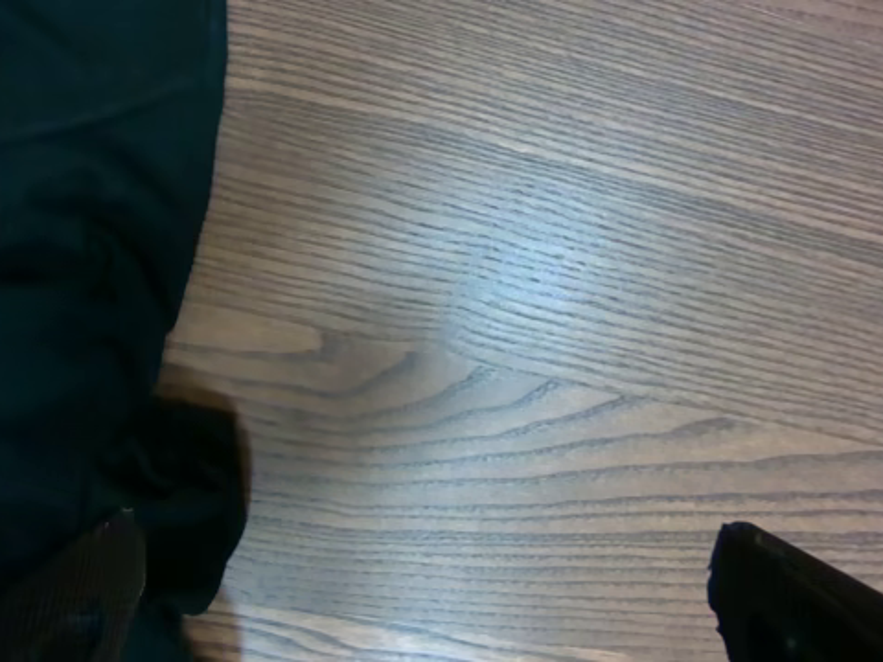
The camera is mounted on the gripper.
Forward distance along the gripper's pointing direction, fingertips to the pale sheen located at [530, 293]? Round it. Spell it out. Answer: Sixteen centimetres.
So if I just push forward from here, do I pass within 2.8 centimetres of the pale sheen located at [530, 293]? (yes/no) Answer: No.
